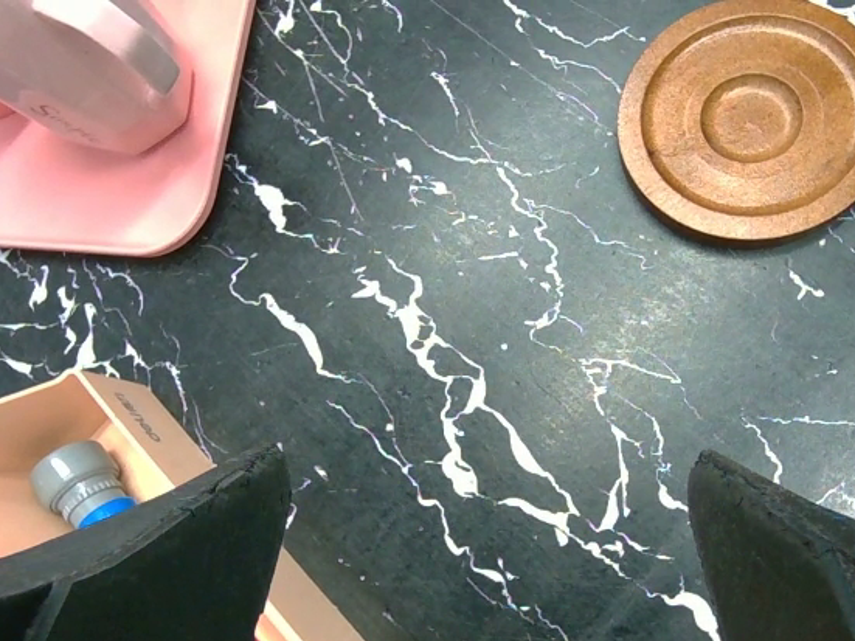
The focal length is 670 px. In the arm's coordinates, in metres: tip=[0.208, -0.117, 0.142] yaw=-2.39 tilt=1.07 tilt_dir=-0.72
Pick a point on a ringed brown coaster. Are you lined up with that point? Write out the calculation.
Ringed brown coaster: at (758, 107)
Going straight down, the gripper lands at: (549, 479)
Gap right in the picture: about 0.090 m
Gap up in the picture: about 0.152 m
Picture right, in the arm's axes = (cos(yaw), sin(yaw)) = (cos(-2.39), sin(-2.39)) = (-0.731, -0.683)
Picture up, in the arm's axes = (-sin(yaw), cos(yaw)) = (0.683, -0.731)
Move = gap right * picture right + gap up * picture up = 0.090 * (-0.731, -0.683) + 0.152 * (0.683, -0.731) = (0.038, -0.173) m
New position = tip + move = (0.208, -0.117) + (0.038, -0.173) = (0.246, -0.290) m
Distance to move = sqrt(0.038^2 + (-0.173)^2) = 0.177 m
Lined up (within 0.02 m)? 0.177 >= 0.02, so no
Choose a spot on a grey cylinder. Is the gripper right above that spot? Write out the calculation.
Grey cylinder: at (76, 474)
Going straight down, the gripper lands at: (549, 479)
Gap right in the picture: about -0.204 m
Gap up in the picture: about 0.002 m
Picture right, in the arm's axes = (cos(yaw), sin(yaw)) = (cos(-2.39), sin(-2.39)) = (-0.731, -0.683)
Picture up, in the arm's axes = (-sin(yaw), cos(yaw)) = (0.683, -0.731)
Move = gap right * picture right + gap up * picture up = -0.204 * (-0.731, -0.683) + 0.002 * (0.683, -0.731) = (0.150, 0.138) m
New position = tip + move = (0.208, -0.117) + (0.150, 0.138) = (0.358, 0.021) m
Distance to move = sqrt(0.150^2 + 0.138^2) = 0.204 m
Lined up (within 0.02 m)? 0.204 >= 0.02, so no
